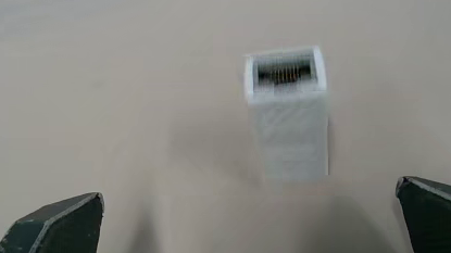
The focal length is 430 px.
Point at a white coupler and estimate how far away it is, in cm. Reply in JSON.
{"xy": [286, 112], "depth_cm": 10.5}
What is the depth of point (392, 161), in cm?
11.7
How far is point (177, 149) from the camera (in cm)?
13.9
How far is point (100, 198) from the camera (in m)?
0.097
